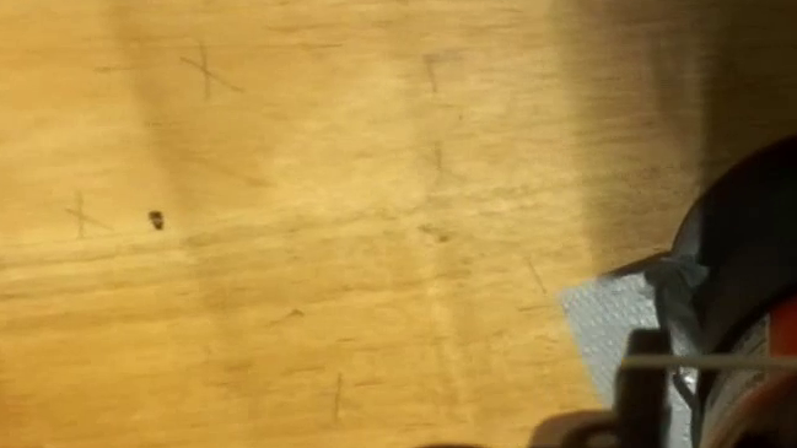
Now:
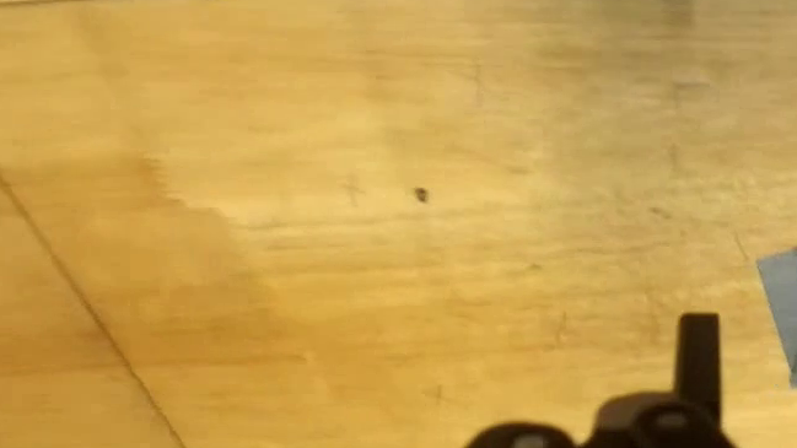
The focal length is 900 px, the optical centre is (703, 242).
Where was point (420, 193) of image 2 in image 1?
[155, 217]
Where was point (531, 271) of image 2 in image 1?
[294, 320]
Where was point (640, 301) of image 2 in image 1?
[427, 357]
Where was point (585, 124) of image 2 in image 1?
[332, 117]
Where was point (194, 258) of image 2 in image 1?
out of view
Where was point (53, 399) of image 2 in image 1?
out of view
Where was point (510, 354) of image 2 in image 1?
[283, 439]
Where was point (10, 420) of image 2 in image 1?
out of view
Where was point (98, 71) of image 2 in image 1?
out of view
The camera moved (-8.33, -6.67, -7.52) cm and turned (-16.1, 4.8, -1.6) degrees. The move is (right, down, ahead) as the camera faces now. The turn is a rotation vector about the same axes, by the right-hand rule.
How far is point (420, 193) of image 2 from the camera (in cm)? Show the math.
In image 1: (155, 217)
Lens distortion: small
Corrected for the turn = (155, 217) rotated by (16.1, -4.8, 1.6) degrees = (17, -73)
Parallax in x = 17 - 420 = -403 px
Pixels from centre = 17 - 703 = -686 px
Depth = (focal length · move right - pixels from centre · move ahead) / parallax = (900 · (-8.33) - (-686) · (-7.52)) / (-403) = (-7497 - 5158.72) / (-403) = -12655.72 / (-403) = 31.4 cm
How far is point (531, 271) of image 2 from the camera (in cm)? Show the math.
In image 1: (294, 320)
Lens distortion: small
Corrected for the turn = (294, 320) rotated by (16.1, -4.8, 1.6) degrees = (192, 49)
Parallax in x = 192 - 531 = -339 px
Pixels from centre = 192 - 703 = -511 px
Depth = (focal length · move right - pixels from centre · move ahead) / parallax = (900 · (-8.33) - (-511) · (-7.52)) / (-339) = (-7497 - 3842.72) / (-339) = -11339.72 / (-339) = 33.5 cm
